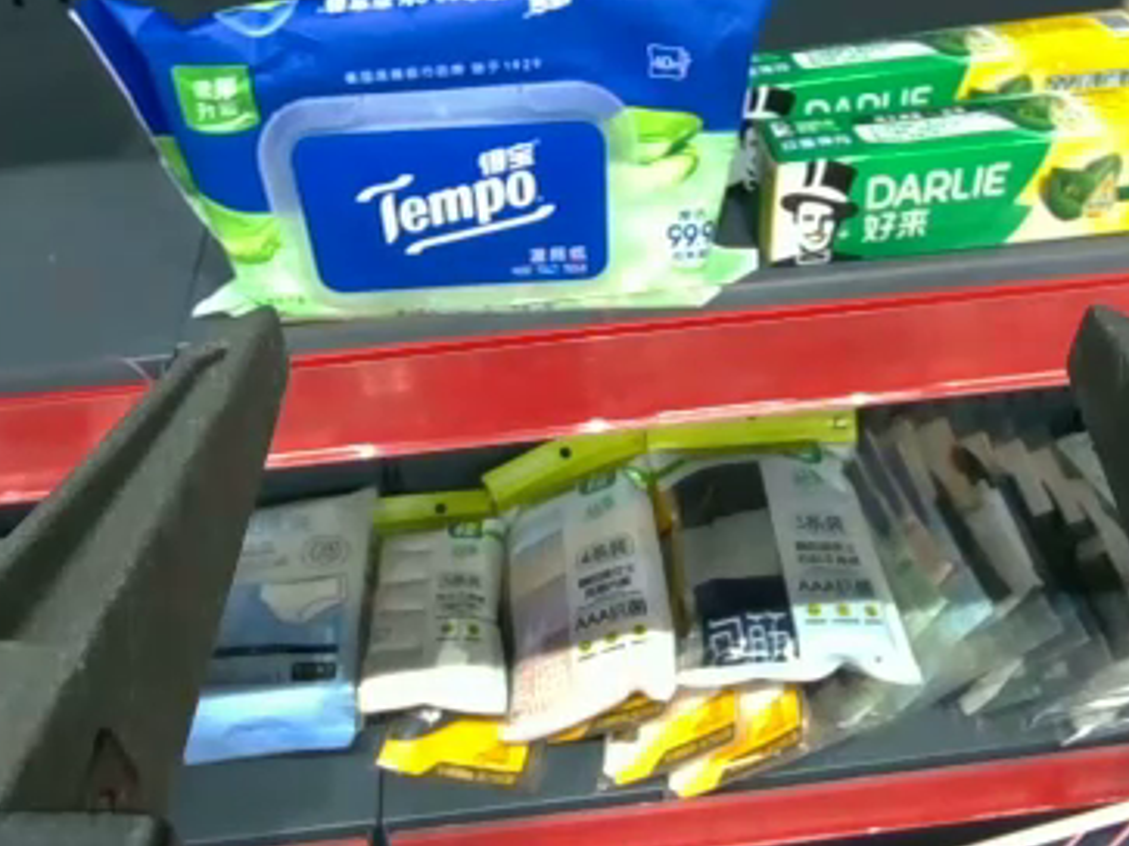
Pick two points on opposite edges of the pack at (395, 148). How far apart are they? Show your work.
True size ≈ 19.0 cm
Endpoints: (164, 161), (739, 130)
Size in pixels = √((739 - 164)² + (161 - 130)²) = 576 px
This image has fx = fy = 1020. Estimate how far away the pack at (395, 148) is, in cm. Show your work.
Distance from the camera = focal length × true size / size in pixels = 1020 × 19.0 / 576 = 33.6 cm
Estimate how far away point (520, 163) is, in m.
0.333
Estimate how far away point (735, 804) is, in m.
0.736
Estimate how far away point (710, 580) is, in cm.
67.7
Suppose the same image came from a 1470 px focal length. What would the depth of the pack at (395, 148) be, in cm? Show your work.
Distance from the camera = focal length × true size / size in pixels = 1470 × 19.0 / 576 = 48.5 cm
